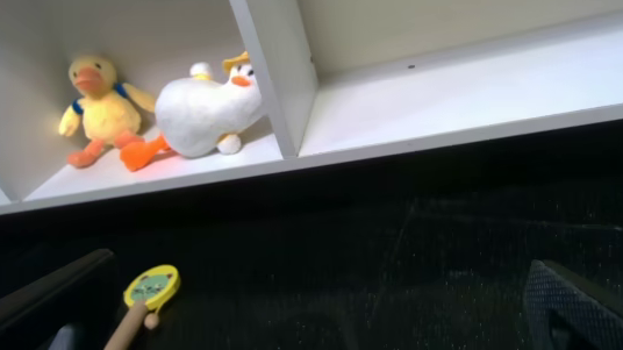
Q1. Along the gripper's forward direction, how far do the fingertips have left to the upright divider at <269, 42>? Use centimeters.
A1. About 23.2 centimeters

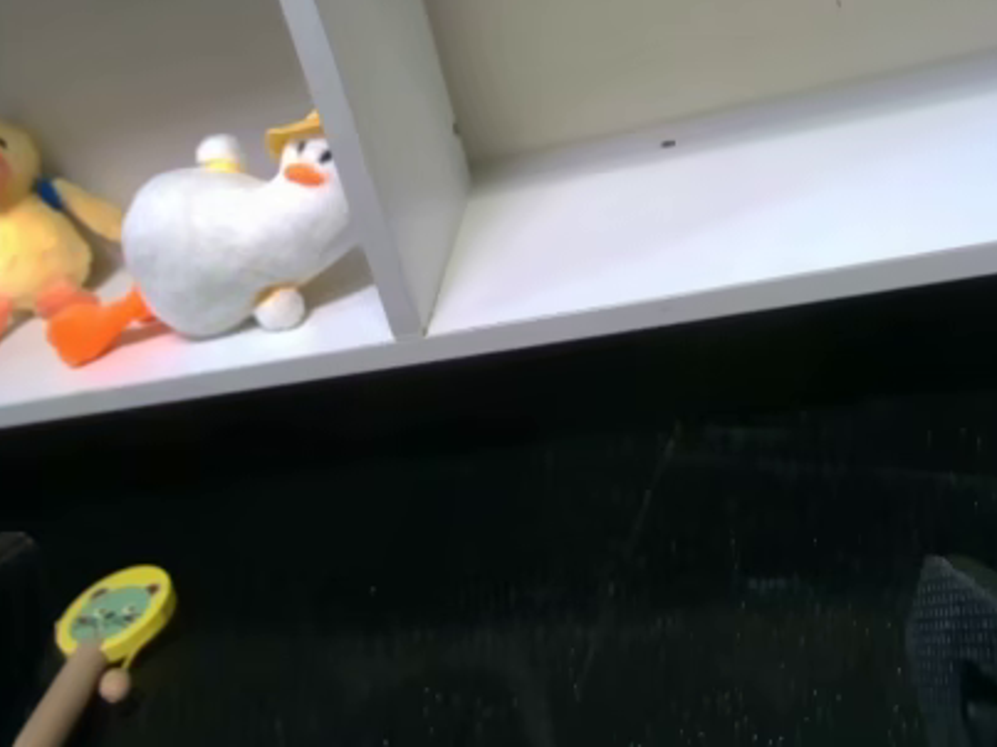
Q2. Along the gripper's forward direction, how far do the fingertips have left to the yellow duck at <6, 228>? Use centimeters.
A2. About 33.8 centimeters

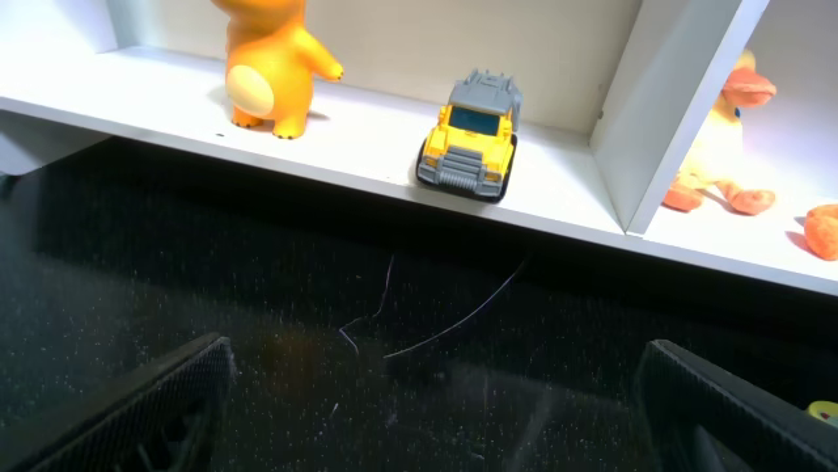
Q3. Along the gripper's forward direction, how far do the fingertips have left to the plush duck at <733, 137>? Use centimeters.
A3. About 27.6 centimeters

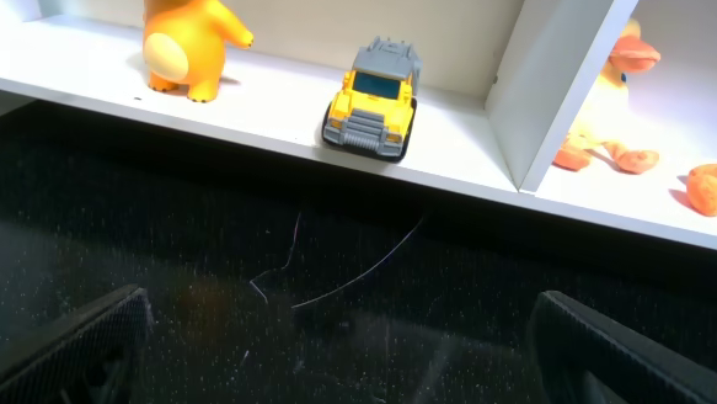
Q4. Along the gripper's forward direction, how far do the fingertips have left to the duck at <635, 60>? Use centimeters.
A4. About 27.4 centimeters

